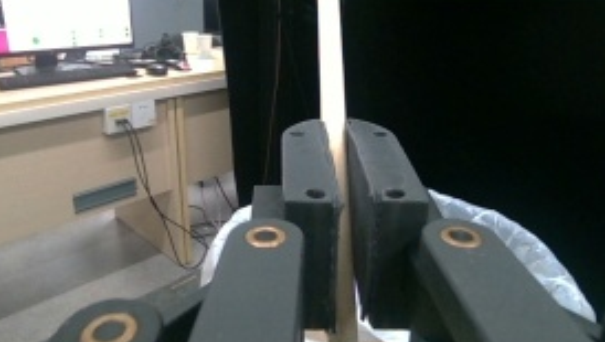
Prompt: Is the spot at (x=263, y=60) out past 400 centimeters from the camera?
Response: No

